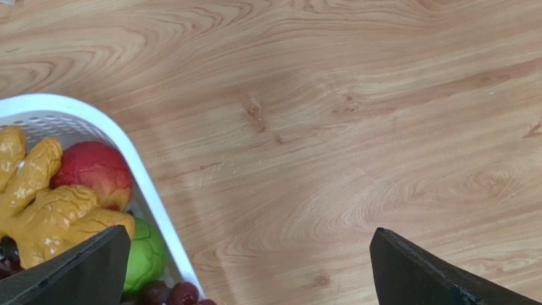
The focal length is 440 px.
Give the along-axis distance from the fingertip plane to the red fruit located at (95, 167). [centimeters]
13.9 cm.
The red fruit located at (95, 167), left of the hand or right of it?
Looks like left.
